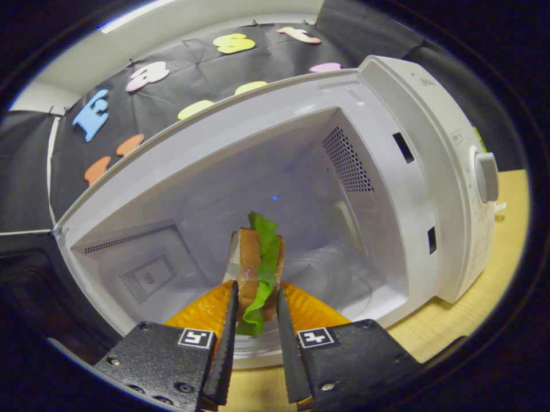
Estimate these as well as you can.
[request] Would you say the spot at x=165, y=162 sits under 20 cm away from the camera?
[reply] Yes
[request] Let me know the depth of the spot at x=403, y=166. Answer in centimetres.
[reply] Around 10.1 cm.
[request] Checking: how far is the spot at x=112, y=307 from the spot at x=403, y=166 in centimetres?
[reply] It's about 28.8 cm.
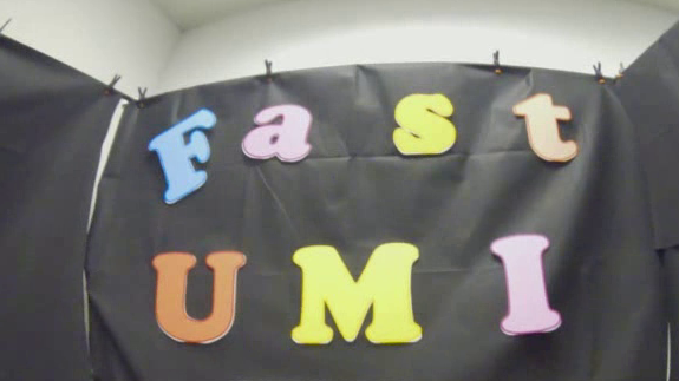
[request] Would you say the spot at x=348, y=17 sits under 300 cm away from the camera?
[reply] Yes
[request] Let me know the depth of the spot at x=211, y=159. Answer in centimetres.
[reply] Around 122.6 cm.
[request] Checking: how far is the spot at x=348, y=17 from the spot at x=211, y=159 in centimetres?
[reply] It's about 116.5 cm.
